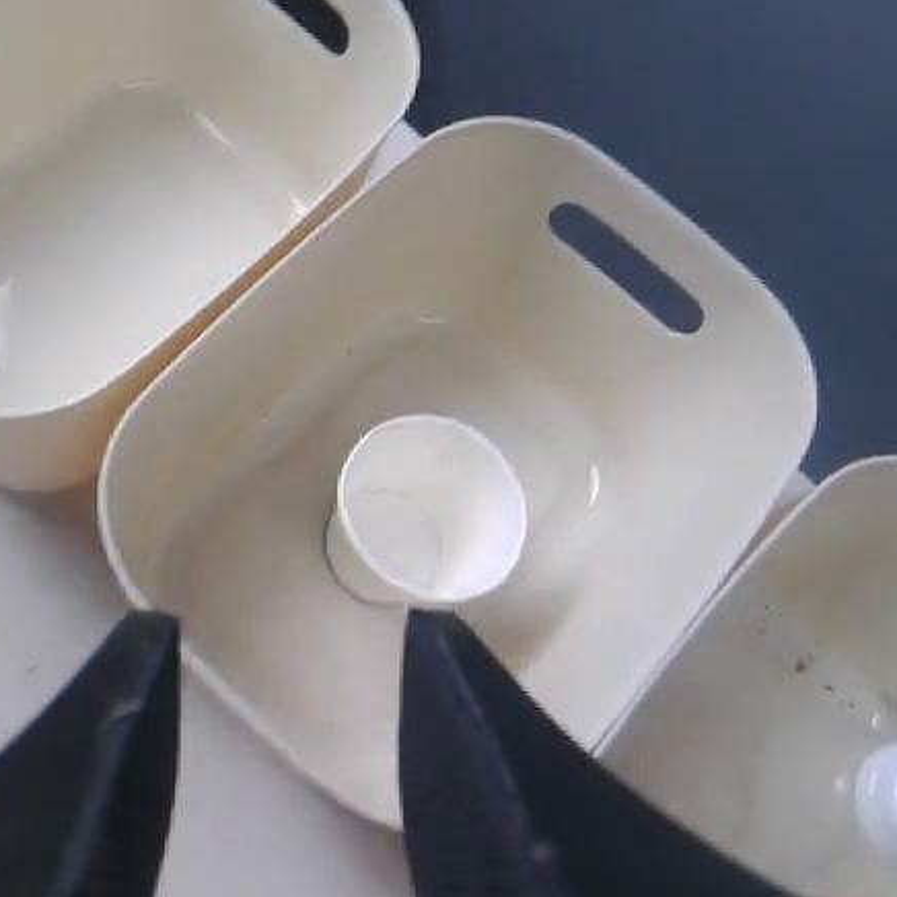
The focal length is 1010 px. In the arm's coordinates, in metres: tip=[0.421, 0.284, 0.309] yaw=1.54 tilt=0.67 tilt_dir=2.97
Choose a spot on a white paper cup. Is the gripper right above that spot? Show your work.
White paper cup: at (431, 517)
Going straight down, the gripper lands at: (197, 715)
Offset right in the image ≈ 0.104 m
Offset up in the image ≈ 0.090 m
Image right, in the arm's axes = (cos(yaw), sin(yaw)) = (cos(1.54), sin(1.54)) = (0.031, 1.000)
Image up, in the arm's axes = (-sin(yaw), cos(yaw)) = (-1.000, 0.031)
Move = offset right × image right + offset up × image up = 0.104 × (0.031, 1.000) + 0.090 × (-1.000, 0.031) = (-0.087, 0.107) m
New position = tip + move = (0.421, 0.284) + (-0.087, 0.107) = (0.334, 0.391) m
Length of the move = √((-0.087)² + 0.107²) = 0.138 m
Lined up (within 0.02 m)? 0.138 ≥ 0.02, so no
